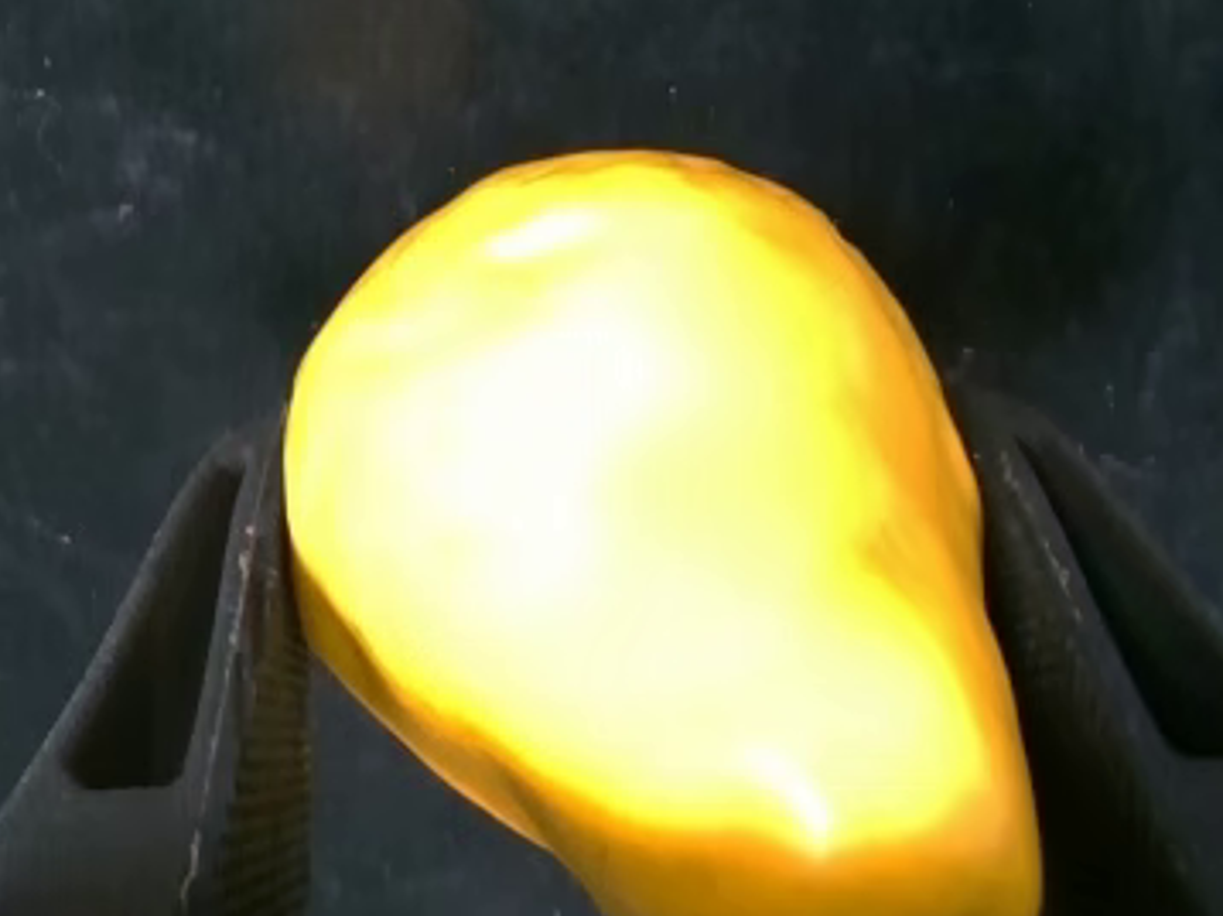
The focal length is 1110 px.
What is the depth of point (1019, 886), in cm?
7.3
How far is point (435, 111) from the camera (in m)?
0.12
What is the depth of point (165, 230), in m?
0.13
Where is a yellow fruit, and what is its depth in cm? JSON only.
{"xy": [633, 493], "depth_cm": 8.2}
